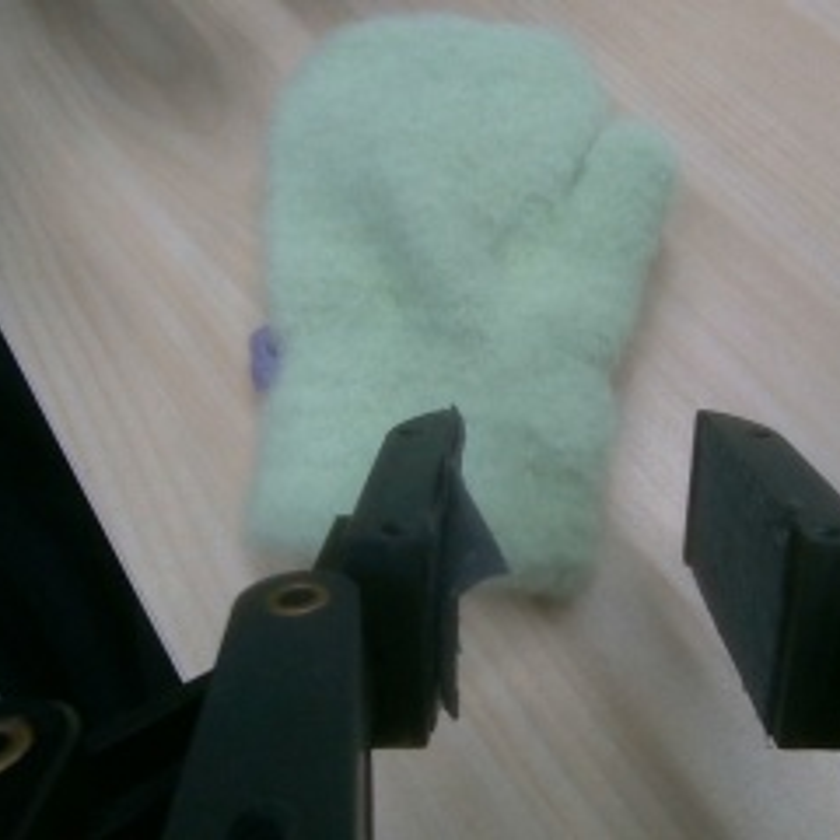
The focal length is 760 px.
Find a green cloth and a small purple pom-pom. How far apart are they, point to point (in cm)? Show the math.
Green cloth: pixel (463, 215), depth ≈ 12.5 cm
Small purple pom-pom: pixel (264, 341), depth ≈ 13.6 cm
Offset in the image plane ≈ 4.1 cm
Depth offset = 13.6 − 12.5 = 1.1 cm
Straight-line distance = √(offset in the image plane² + depth offset²) = √(4.1² + 1.1²) = 4.2 cm
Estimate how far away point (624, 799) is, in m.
0.118
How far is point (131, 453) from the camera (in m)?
0.151
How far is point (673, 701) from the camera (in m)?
0.123
